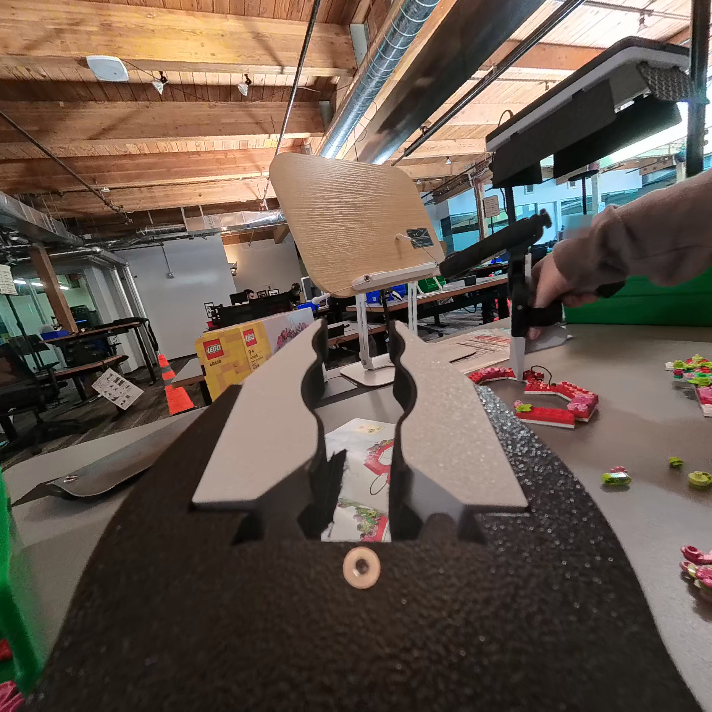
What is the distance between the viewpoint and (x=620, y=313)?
0.537 m

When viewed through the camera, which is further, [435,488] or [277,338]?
[277,338]

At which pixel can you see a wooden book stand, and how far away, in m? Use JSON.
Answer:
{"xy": [356, 225], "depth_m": 0.516}

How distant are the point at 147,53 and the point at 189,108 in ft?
4.172

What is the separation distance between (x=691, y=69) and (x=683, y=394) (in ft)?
5.486

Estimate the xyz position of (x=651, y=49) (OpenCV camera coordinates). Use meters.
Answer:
(0.451, -0.466, 0.463)

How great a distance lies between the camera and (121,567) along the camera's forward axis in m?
0.053

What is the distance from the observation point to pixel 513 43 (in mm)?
3609

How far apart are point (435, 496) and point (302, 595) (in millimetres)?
33

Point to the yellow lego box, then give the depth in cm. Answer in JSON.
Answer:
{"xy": [245, 356], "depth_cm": 38.6}

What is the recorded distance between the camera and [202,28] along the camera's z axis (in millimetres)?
2664

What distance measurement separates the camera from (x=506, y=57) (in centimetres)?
347.6

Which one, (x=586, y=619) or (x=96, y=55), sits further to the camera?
(x=96, y=55)

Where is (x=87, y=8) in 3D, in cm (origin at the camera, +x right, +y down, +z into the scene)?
(-206.8, -268.3, 239.2)

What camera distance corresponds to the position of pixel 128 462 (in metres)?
0.362

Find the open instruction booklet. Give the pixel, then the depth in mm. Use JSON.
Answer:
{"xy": [360, 456], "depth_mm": 288}

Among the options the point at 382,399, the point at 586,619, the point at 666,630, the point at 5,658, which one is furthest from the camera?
the point at 382,399

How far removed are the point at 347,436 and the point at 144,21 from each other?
3952mm

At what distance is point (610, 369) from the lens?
14.88 inches

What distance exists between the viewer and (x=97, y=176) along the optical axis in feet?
14.626
